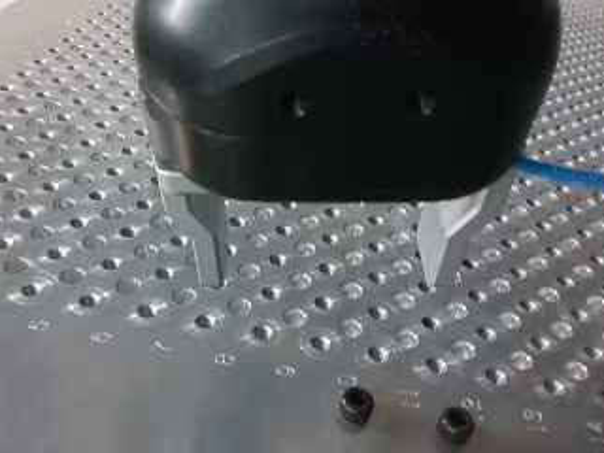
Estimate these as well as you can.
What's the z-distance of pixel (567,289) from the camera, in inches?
9.5 inches
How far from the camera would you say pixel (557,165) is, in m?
0.331 meters
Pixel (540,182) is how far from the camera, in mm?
312 millimeters
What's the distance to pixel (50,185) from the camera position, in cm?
24.4 centimeters
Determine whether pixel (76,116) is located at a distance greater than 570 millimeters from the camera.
no
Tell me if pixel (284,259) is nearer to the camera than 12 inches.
yes
